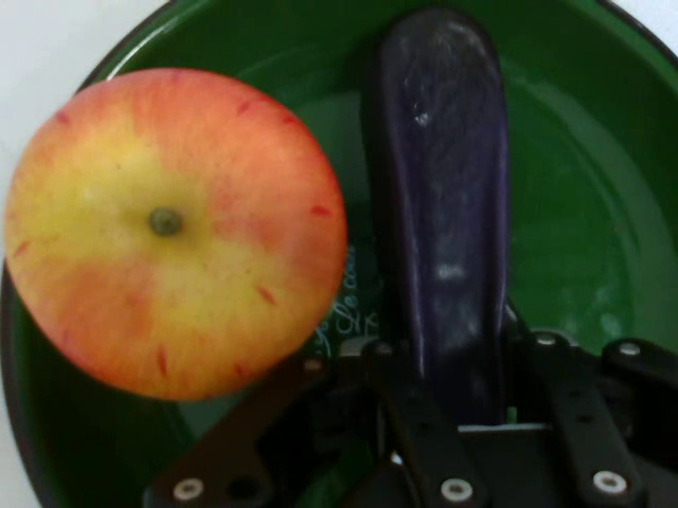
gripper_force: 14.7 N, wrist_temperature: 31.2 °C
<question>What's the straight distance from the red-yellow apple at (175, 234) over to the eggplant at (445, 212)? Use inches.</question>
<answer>The vector from the red-yellow apple at (175, 234) to the eggplant at (445, 212) has a length of 2.8 inches.</answer>
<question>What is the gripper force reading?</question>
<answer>14.7 N</answer>
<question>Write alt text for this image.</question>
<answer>An apple and an eggplant in a green dish, with a black gripper at the eggplant's lower end.</answer>
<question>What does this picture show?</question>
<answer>It shows a close view from above of a black gripper at an eggplant that lies beside an apple in a green dish.</answer>
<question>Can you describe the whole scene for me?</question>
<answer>A red and yellow apple and a dark purple eggplant are in a round green dish with a dark rim, which sits on a white surface. The black fingers of a gripper reach in from the bottom of the view, around the lower end of the eggplant.</answer>
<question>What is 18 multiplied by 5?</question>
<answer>18 multiplied by 5 is 90.</answer>
